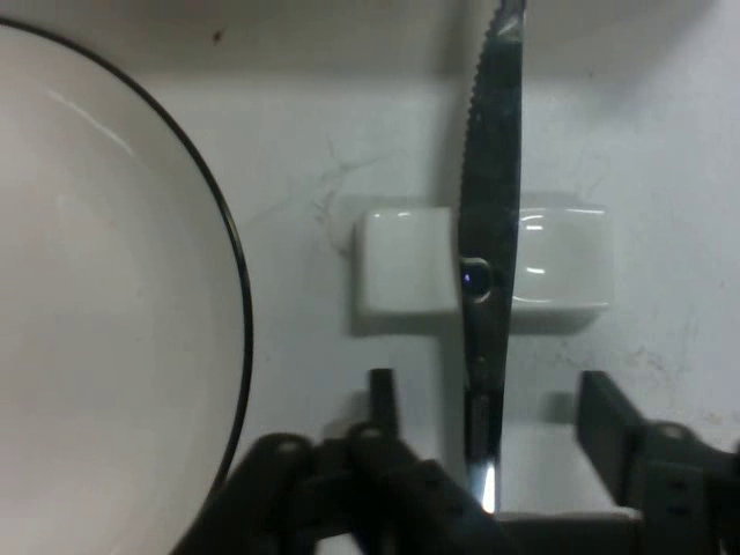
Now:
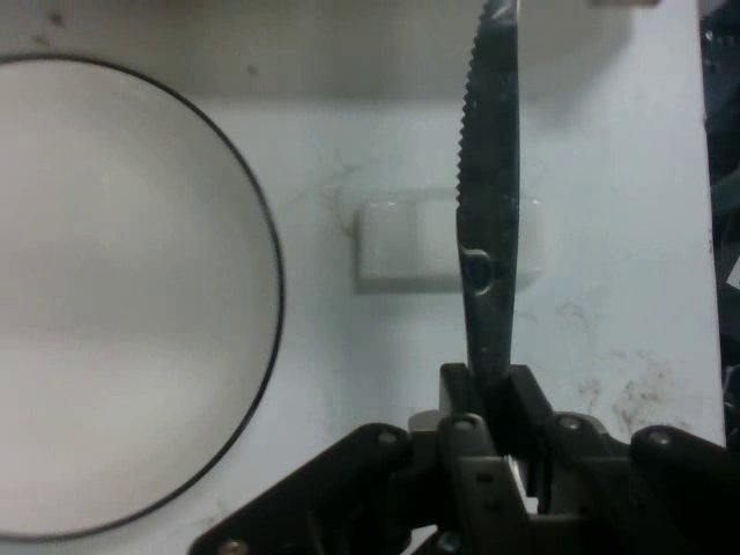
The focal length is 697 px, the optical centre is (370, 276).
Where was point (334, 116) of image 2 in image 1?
[326, 98]
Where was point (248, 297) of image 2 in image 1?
[208, 339]
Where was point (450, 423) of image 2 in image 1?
on the gripper
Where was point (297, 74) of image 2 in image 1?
[278, 43]
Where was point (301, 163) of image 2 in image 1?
[282, 160]
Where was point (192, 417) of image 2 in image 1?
[131, 502]
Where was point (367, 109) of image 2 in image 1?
[369, 89]
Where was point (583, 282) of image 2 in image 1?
[657, 320]
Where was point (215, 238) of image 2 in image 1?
[166, 259]
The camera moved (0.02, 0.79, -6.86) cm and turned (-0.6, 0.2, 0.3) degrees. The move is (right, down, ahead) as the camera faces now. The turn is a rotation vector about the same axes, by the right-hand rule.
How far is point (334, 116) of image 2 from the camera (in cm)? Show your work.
Match in image 1: (326, 98)
Lens distortion: small
With the camera's turn undone = (326, 98) rotated by (0.6, -0.2, -0.3) degrees = (322, 90)
Parallax in y = 90 - 116 = -26 px
Pixels from centre = 90 - 276 = -186 px
Depth = (focal length · move down - pixels from centre · move ahead) / parallax = (697 · 0.79 - (-186) · (-6.86)) / (-26) = (550.63 - 1275.96) / (-26) = -725.33 / (-26) = 27.9 cm
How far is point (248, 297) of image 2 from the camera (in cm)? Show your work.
Match in image 1: (208, 339)
Lens distortion: small
With the camera's turn undone = (208, 339) rotated by (0.6, -0.2, -0.3) degrees = (206, 333)
Parallax in x = 206 - 248 = -42 px
Pixels from centre = 206 - 370 = -164 px
Depth = (focal length · move right - pixels from centre · move ahead) / parallax = (697 · 0.02 - (-164) · (-6.86)) / (-42) = (13.94 - 1125.04) / (-42) = -1111.1 / (-42) = 26.5 cm
